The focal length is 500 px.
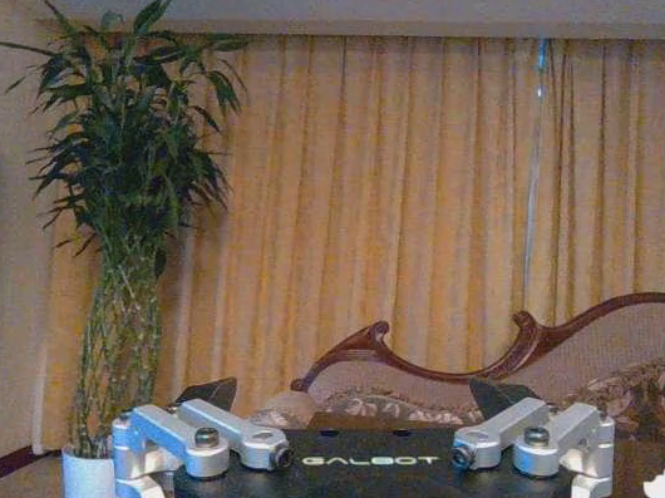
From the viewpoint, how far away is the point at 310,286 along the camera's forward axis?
99.96 inches

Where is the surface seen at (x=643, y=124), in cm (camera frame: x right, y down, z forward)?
(154.5, -61.7, 247.5)

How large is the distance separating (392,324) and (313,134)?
1061 mm

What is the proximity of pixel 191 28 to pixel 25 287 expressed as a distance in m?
1.58

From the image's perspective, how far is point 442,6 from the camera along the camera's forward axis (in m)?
2.25

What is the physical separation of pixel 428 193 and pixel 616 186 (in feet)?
3.05

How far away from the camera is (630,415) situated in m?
1.58

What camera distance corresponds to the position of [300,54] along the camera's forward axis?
265.5 centimetres

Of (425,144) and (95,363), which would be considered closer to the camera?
(95,363)

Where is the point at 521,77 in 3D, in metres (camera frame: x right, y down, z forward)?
(0.956, -0.869, 2.533)

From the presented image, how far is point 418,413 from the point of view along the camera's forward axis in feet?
5.51

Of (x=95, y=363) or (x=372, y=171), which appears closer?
(x=95, y=363)

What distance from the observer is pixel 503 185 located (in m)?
2.48

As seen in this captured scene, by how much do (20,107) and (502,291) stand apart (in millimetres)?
2537

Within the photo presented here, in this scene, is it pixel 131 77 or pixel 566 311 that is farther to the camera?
pixel 566 311

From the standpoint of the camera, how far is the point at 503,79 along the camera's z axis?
2.54m

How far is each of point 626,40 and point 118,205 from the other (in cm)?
254.9

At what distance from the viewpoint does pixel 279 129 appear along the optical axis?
262.5 cm

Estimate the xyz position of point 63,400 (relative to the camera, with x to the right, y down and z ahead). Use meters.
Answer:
(-1.451, 0.819, 2.595)

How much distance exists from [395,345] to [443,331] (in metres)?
0.25

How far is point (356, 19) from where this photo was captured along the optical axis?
7.872ft
